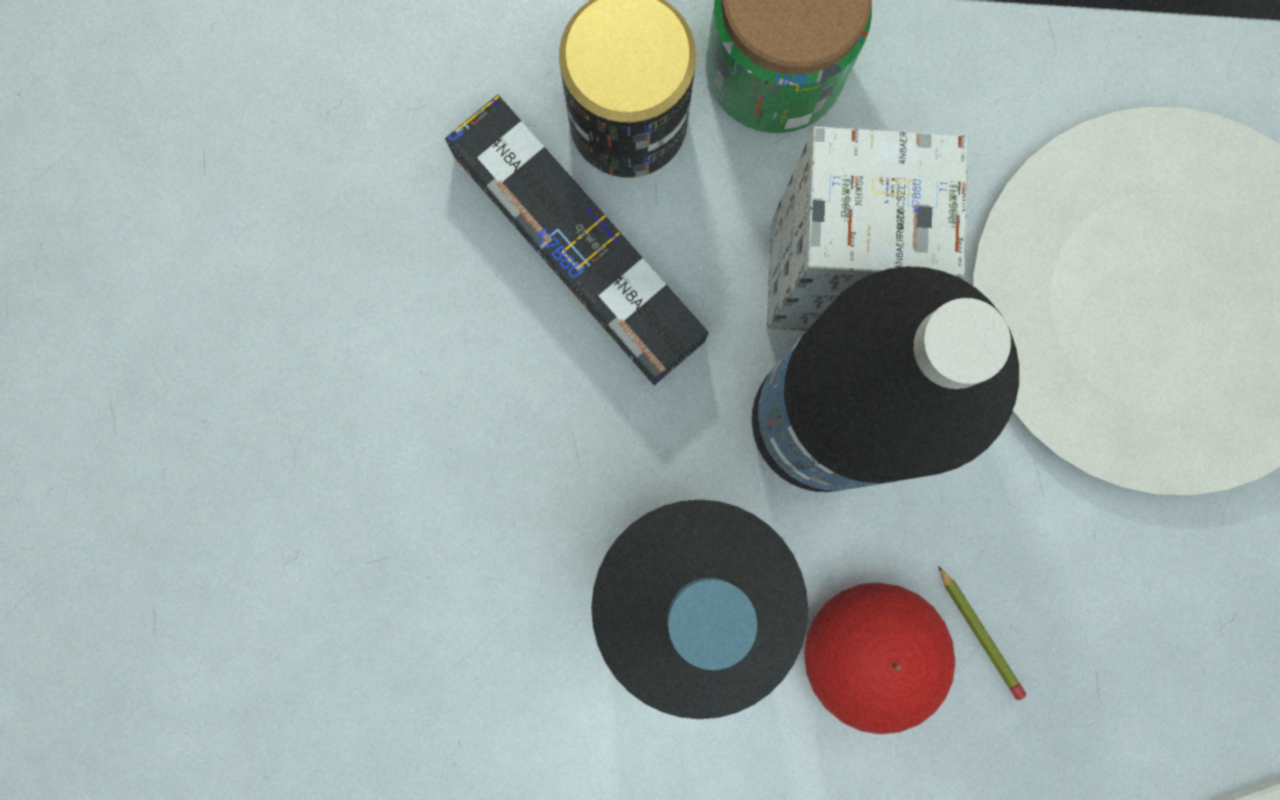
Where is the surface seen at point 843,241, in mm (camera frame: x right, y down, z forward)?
(96, -74, 549)

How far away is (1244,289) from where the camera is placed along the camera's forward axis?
0.721 m

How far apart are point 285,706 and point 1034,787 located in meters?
0.447

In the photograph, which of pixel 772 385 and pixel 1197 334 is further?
pixel 1197 334

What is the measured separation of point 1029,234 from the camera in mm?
717

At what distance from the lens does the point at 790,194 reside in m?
0.635

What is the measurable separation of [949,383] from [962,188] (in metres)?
0.175

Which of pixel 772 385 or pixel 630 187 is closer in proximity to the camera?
pixel 772 385

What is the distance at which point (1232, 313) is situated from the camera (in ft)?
2.361

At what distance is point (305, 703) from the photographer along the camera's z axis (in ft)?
2.283

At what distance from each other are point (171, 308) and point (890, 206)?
44.2cm

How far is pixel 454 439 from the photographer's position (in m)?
0.713

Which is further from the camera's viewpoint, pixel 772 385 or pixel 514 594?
pixel 514 594

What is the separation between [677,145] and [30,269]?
40.6 centimetres

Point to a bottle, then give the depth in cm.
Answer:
(699, 609), 39.6 cm

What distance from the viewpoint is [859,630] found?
632 millimetres

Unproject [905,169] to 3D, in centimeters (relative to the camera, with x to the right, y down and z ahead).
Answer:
(12.6, -10.9, 55.3)

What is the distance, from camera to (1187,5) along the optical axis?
4.572 feet
